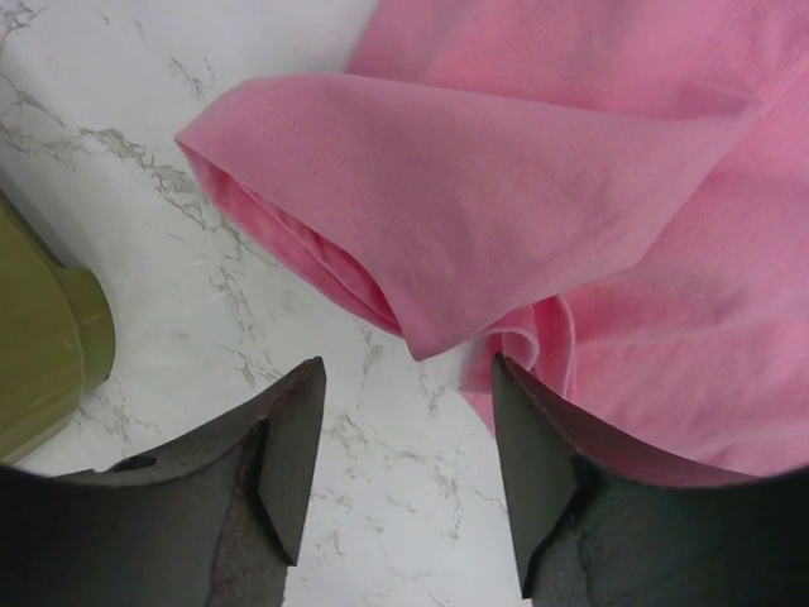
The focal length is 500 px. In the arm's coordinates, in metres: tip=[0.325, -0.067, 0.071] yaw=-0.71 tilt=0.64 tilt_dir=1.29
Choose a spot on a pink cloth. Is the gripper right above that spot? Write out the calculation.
Pink cloth: pixel (565, 180)
Where the gripper would land: (410, 361)
Offset right in the image ≈ 0.041 m
Offset up in the image ≈ 0.055 m
Image right, in the arm's axes = (cos(yaw), sin(yaw)) = (cos(-0.71), sin(-0.71)) = (0.758, -0.652)
Image up, in the arm's axes = (-sin(yaw), cos(yaw)) = (0.652, 0.758)
Move = offset right · image right + offset up · image up = 0.041 · (0.758, -0.652) + 0.055 · (0.652, 0.758) = (0.067, 0.015) m
Target = tip + move = (0.325, -0.067) + (0.067, 0.015) = (0.392, -0.052) m
Length of the move = √(0.067² + 0.015²) = 0.069 m
Lined up (within 0.02 m)? 0.069 ≥ 0.02, so no
